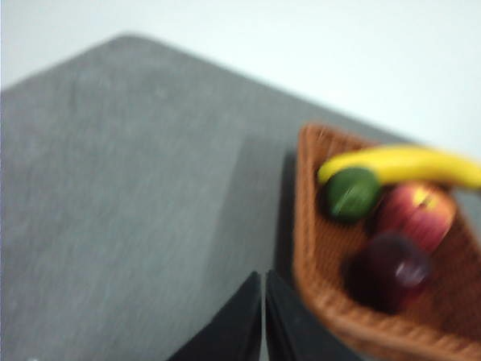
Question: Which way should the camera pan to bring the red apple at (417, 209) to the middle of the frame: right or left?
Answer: right

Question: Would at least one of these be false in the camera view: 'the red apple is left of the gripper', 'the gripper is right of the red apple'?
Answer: yes

